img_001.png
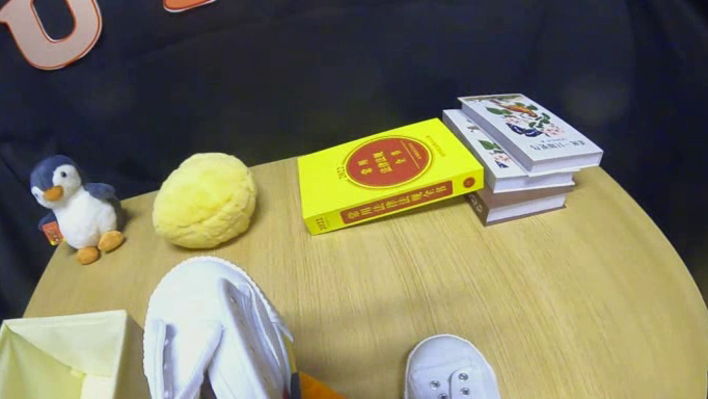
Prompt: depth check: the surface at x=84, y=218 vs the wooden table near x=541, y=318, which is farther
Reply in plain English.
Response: The surface at x=84, y=218, by depth.

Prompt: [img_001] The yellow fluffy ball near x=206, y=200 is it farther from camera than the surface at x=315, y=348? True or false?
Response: true

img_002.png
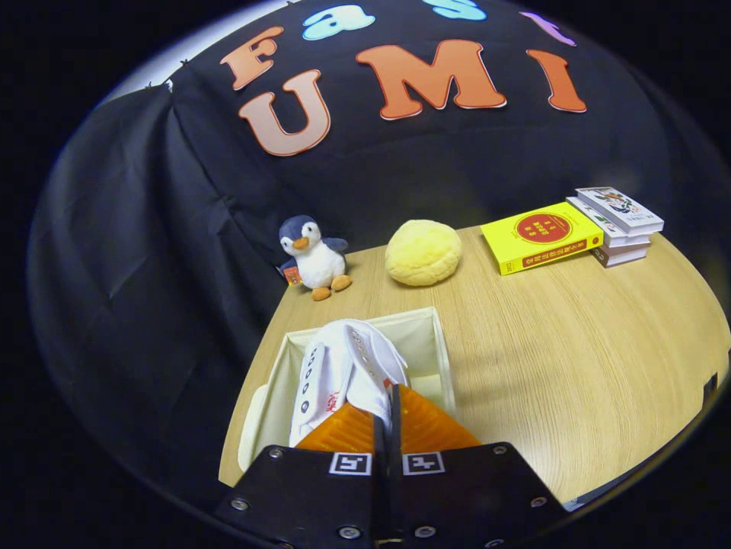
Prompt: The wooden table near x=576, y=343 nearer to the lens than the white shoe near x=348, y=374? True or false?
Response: false

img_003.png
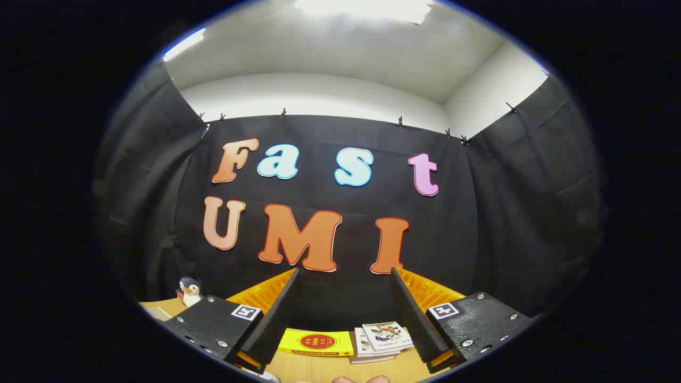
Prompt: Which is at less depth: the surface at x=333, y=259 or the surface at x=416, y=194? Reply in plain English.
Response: The surface at x=333, y=259 is in front.

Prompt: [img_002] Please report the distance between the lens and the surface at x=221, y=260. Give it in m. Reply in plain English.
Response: I'd say 0.821 m.

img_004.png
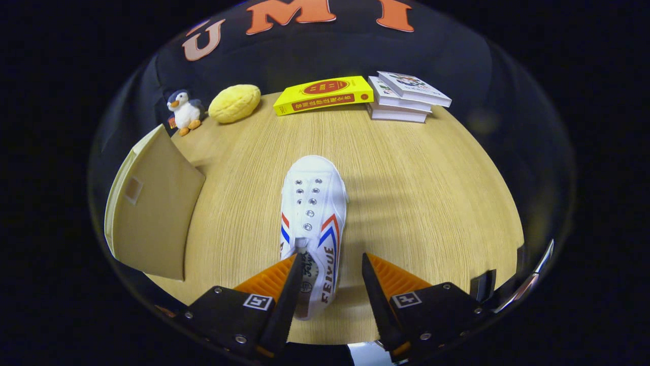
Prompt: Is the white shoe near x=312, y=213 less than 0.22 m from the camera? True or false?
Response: true

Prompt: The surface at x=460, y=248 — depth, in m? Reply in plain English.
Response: 0.180 m.

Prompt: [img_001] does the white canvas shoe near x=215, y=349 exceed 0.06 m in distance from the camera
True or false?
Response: true

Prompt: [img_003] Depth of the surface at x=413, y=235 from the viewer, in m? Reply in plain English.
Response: 0.783 m from the camera.

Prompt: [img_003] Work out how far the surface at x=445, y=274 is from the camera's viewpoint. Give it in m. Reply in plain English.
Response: That's 0.721 m.

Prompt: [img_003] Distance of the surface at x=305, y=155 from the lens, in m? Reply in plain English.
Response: Somewhere near 0.886 m.

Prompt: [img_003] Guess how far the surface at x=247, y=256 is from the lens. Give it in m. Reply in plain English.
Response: Maybe 0.681 m.

